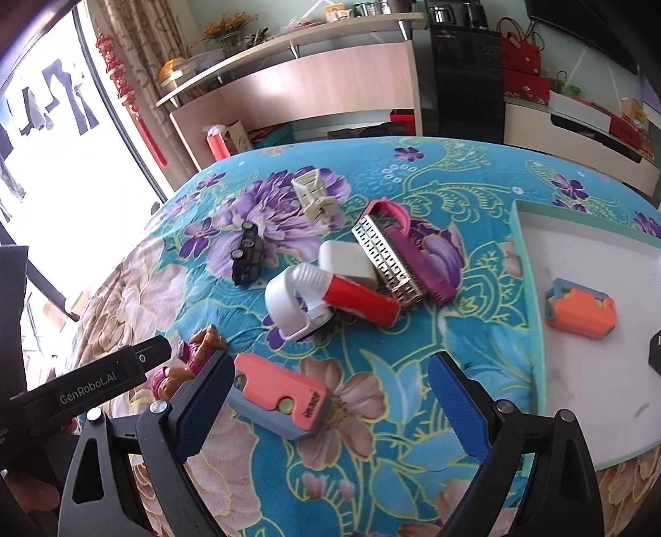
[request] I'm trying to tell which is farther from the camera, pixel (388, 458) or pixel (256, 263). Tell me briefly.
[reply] Probably pixel (256, 263).
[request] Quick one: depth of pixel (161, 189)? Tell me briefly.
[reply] The camera is 125.4 cm from pixel (161, 189).
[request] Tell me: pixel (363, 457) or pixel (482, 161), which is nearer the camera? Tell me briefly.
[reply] Should be pixel (363, 457).
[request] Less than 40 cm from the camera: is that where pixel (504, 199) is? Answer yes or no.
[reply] yes
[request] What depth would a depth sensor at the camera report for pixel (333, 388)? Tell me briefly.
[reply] Looks like 15.5 cm.
